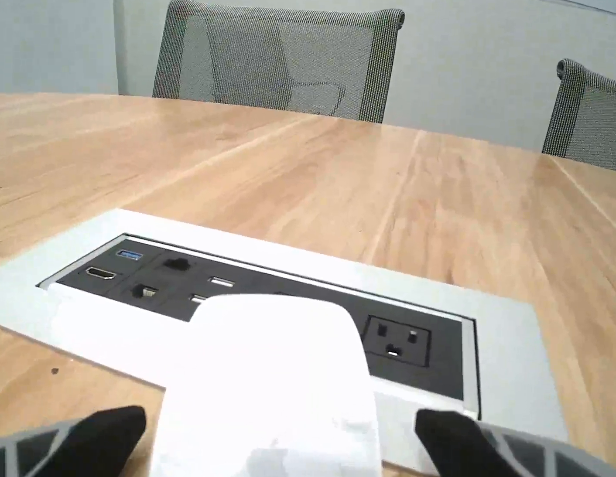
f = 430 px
Query: what is distance of the surface at (x=543, y=6) to the camera
(a) 192.9 cm (b) 118.1 cm
Result: (a)
Query: Is the surface at (x=376, y=300) in excess of 9 cm from the lens?
(a) Yes (b) No
Result: (a)
Query: What's the camera depth reading for the surface at (x=132, y=214)?
(a) 25.9 cm (b) 14.3 cm
Result: (a)
Query: Estimate the distance from the camera to the surface at (x=61, y=61).
(a) 215.6 cm (b) 108.6 cm
Result: (a)
